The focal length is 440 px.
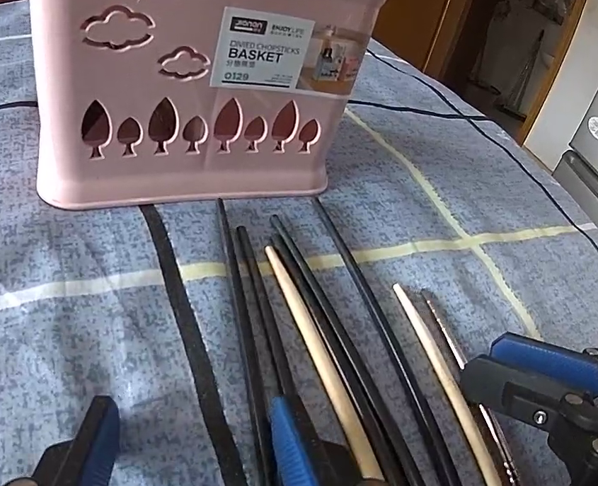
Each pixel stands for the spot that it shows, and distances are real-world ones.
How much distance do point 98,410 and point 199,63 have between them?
12.8cm

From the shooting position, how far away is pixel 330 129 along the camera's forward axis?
20.7 centimetres

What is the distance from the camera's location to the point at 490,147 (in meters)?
0.367

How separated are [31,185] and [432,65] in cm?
190.6

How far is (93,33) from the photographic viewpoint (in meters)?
0.128

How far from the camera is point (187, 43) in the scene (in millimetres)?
147

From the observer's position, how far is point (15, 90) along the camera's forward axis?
227mm

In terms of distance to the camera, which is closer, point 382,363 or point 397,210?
point 382,363

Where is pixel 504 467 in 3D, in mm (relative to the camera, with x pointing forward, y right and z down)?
(139, 85, 80)

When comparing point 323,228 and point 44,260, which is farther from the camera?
point 323,228

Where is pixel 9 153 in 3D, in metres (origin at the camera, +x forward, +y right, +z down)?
(0.182, -0.142, -0.050)

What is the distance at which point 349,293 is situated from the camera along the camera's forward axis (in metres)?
0.180

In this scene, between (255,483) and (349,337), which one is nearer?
(255,483)

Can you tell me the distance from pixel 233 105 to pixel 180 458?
0.447 ft

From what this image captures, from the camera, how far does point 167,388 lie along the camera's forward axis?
0.123 meters

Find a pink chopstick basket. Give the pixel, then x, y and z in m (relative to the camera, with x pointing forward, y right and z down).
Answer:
(191, 92), at (0.162, -0.040, -0.060)

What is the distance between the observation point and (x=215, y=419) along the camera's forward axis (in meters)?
0.120

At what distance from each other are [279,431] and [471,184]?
0.778 feet
